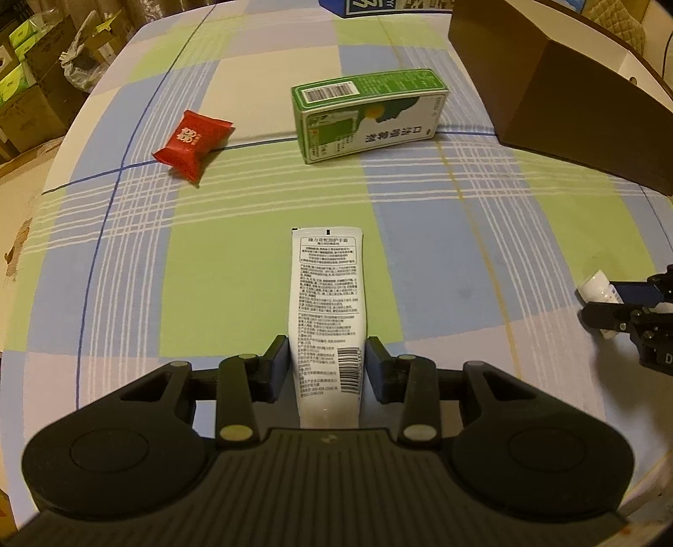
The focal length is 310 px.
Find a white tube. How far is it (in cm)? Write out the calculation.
Position in the image: (327, 307)
Edges: (288, 327), (366, 327)
Size in pixels = 366 - 288 = 78 px
Actual size ≈ 4.1 cm
Distance from the camera = focal length * actual size / size in pixels = 310 * 4.1 / 78 = 16.3 cm
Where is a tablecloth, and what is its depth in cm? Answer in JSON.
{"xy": [235, 273], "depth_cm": 19.6}
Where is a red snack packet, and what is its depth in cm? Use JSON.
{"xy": [192, 143], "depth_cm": 22.1}
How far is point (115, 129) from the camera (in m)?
0.266
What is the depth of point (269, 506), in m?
0.040
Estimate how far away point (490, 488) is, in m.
0.040
